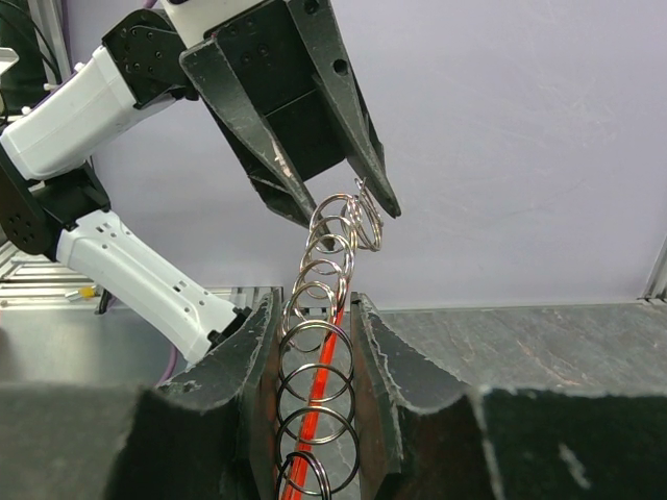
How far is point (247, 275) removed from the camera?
79.6 centimetres

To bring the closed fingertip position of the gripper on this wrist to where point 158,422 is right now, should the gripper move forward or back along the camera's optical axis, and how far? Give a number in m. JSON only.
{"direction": "back", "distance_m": 0.108}

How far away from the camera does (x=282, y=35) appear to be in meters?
0.23

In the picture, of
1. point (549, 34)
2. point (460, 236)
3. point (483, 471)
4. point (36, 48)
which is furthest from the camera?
point (460, 236)

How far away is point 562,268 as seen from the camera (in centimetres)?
84.3

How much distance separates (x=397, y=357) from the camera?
91 millimetres

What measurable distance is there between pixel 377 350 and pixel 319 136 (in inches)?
7.78

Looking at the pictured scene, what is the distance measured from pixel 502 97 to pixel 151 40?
0.55 m

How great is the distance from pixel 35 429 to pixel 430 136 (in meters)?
0.73

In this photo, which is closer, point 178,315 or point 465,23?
point 178,315

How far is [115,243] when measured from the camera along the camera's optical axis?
1.517ft

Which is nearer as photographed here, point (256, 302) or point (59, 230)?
point (59, 230)

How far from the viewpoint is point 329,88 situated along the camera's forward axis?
0.747ft

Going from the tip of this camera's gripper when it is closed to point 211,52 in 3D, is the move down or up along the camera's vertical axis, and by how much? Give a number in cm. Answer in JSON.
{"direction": "up", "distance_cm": 11.4}

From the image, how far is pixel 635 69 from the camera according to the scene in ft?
2.26

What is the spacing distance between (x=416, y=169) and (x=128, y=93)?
482mm

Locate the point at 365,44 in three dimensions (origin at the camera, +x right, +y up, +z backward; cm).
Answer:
(4.5, 29.3, -64.1)

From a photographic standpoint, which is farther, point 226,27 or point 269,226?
point 269,226

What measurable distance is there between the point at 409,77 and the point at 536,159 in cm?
25.6

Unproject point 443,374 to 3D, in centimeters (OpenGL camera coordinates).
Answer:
(2.0, -2.3, -8.3)

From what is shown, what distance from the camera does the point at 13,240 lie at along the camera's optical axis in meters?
0.46

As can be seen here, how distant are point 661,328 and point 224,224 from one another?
2.415 ft

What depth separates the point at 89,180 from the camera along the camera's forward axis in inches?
19.05

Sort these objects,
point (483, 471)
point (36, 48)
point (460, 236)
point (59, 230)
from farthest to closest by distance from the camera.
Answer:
point (460, 236), point (36, 48), point (59, 230), point (483, 471)

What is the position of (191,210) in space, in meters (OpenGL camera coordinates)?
(-0.233, 0.064, -0.732)

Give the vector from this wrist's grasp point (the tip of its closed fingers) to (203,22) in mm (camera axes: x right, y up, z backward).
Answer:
(-64, 138, -87)

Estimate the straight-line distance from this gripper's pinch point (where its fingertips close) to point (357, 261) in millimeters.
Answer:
651
